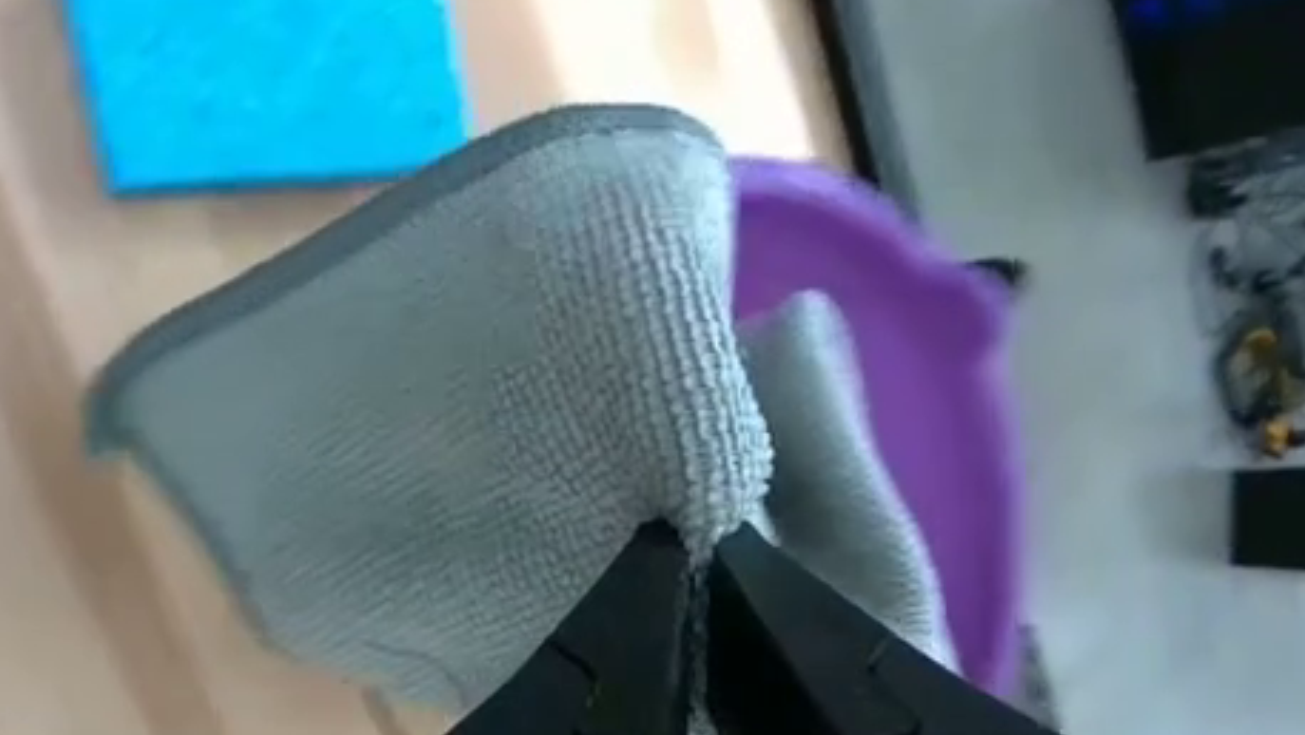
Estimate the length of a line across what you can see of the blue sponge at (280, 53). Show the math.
Physical size ≈ 10.2 cm
Edge pixels: (80, 66), (450, 43)
Apparent size = √((450 - 80)² + (66 - 43)²) = 371 px
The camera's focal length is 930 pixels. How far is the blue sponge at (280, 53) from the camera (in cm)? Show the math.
Depth = focal length × physical size / apparent size = 930 × 10.2 / 371 = 25.6 cm
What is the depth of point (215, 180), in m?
0.249
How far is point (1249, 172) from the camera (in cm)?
245.5
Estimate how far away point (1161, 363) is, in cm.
239.3
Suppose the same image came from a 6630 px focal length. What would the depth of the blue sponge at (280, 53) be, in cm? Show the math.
Depth = focal length × physical size / apparent size = 6630 × 10.2 / 371 = 182.3 cm
